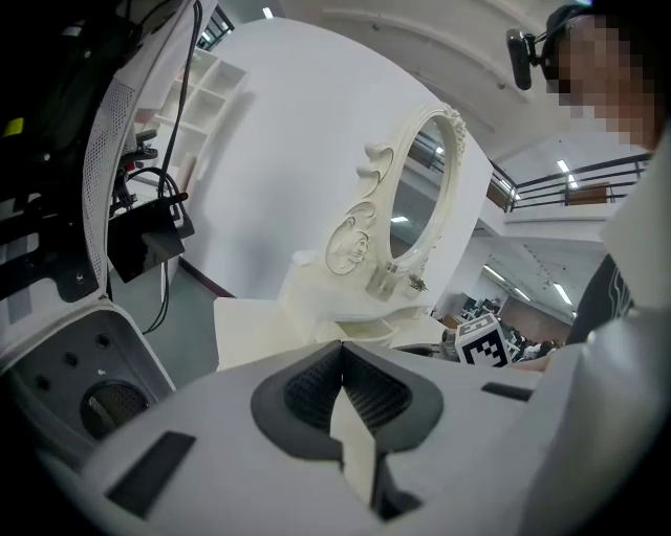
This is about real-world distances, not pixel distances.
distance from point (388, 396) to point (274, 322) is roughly 29.3 cm
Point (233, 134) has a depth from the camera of 99.6 cm.
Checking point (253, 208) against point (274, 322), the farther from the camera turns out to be point (253, 208).
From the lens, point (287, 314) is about 34.1 cm away.
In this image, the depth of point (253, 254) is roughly 122.2 cm.
